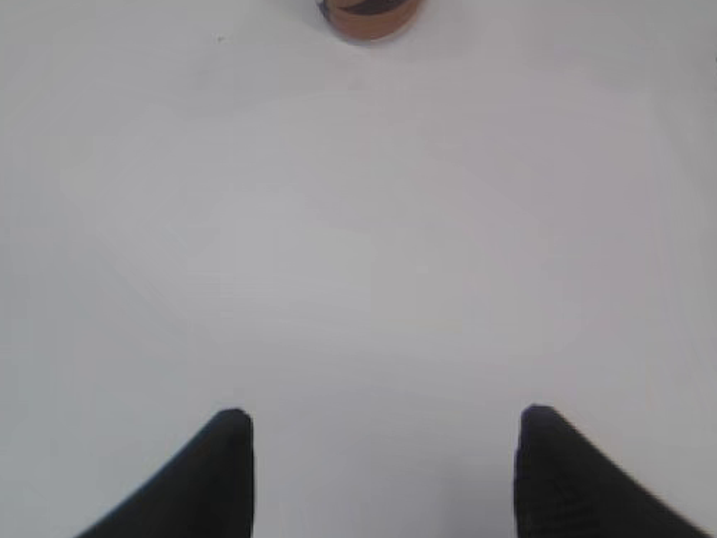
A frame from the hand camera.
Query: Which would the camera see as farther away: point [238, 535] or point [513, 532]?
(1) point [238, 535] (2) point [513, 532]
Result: 2
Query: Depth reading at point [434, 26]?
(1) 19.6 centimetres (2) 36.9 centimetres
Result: 2
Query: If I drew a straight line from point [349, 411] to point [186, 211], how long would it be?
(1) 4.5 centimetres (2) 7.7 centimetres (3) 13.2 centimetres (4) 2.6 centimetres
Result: 3
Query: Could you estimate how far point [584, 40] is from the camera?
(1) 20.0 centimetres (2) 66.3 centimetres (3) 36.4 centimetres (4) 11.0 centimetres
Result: 3
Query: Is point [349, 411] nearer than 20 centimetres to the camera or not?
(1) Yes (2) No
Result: 2
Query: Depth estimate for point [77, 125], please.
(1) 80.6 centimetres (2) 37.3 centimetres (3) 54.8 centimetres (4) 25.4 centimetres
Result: 2
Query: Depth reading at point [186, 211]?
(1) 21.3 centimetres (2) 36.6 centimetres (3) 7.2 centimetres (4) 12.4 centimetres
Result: 2
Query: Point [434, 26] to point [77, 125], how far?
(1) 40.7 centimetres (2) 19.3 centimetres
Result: 2
